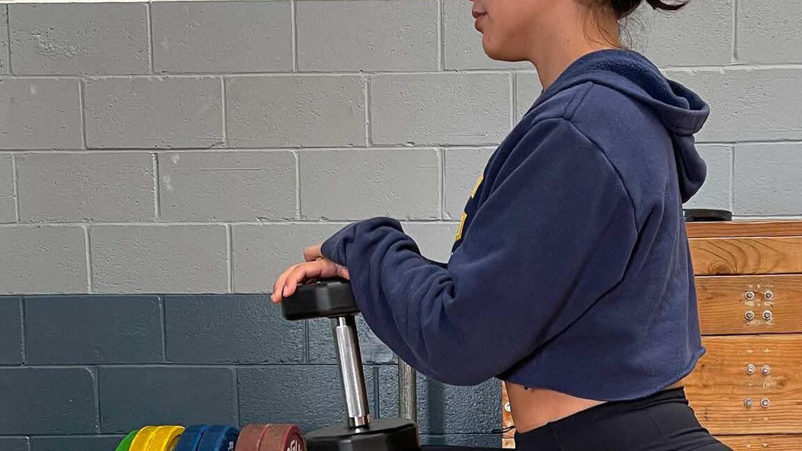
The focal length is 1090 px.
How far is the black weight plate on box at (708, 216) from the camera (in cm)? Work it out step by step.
Edge pixels: (684, 215), (732, 215)
Physical size ~ 13.9 cm
Size in the image = 732 - 684 = 48 px
Distance = focal length * physical size / size in the image = 1090 * 13.9 / 48 = 315.6 cm
